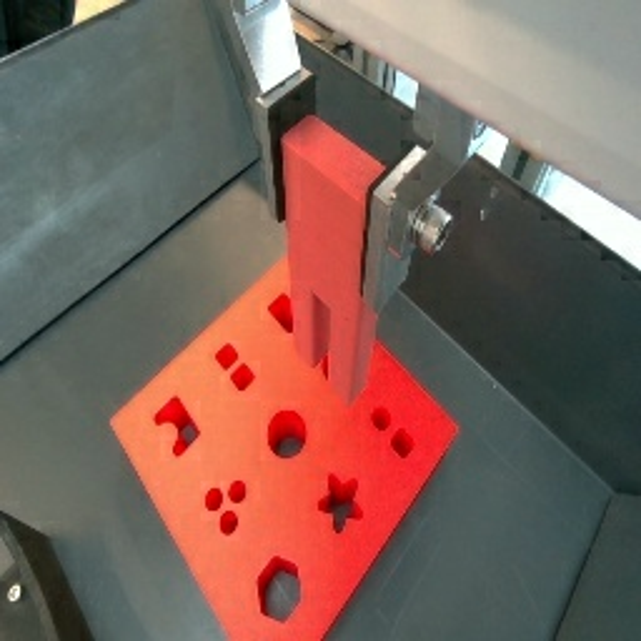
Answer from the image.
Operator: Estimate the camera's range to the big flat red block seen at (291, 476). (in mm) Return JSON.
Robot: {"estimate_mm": 338}
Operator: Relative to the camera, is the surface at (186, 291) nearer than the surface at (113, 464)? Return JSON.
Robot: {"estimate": false}
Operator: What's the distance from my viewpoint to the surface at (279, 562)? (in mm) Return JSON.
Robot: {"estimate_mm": 319}
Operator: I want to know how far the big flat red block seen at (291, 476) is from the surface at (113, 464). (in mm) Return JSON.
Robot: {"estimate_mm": 191}
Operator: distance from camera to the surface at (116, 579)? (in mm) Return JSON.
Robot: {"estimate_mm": 348}
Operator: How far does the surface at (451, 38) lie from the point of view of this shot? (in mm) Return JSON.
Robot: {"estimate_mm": 71}
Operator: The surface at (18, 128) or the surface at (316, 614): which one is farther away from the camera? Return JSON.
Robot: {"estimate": "surface at (18, 128)"}
